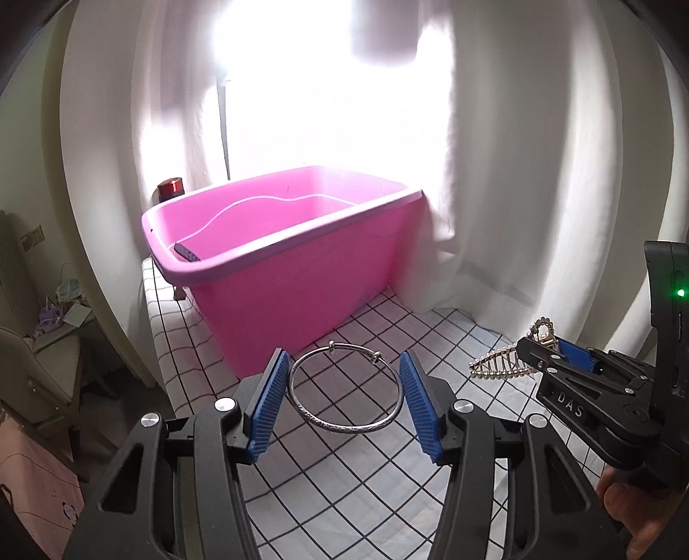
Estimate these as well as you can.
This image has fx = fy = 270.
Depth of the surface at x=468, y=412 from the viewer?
2.8in
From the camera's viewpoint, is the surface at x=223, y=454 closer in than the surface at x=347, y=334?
Yes
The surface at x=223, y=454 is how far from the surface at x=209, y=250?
15.8in
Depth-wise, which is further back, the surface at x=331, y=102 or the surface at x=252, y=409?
The surface at x=331, y=102
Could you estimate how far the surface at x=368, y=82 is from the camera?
14.6in
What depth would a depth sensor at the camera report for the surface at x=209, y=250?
15.4in
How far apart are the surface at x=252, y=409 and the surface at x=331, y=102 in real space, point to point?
19.4in
